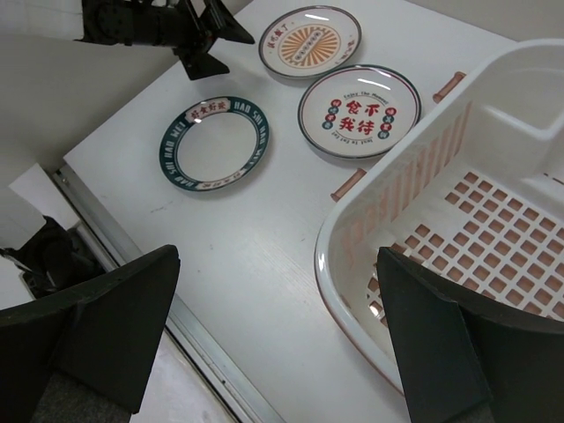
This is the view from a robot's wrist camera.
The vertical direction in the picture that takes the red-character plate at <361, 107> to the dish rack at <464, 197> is down.
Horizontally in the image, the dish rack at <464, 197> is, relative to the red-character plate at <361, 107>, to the right.
